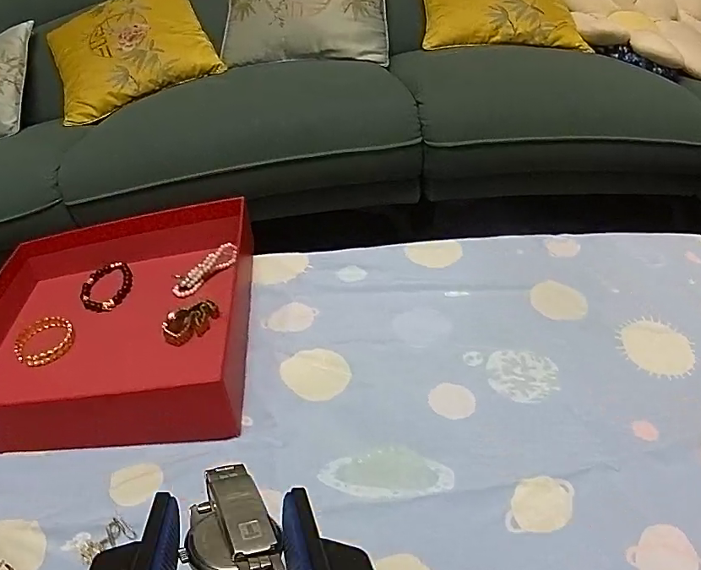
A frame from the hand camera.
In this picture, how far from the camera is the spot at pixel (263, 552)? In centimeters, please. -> 10.6
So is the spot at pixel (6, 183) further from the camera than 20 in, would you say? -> yes
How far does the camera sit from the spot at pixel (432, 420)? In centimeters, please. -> 29.9
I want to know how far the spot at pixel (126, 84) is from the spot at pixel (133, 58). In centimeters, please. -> 7.4
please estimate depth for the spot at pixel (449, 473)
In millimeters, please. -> 268
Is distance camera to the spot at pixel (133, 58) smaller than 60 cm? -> no
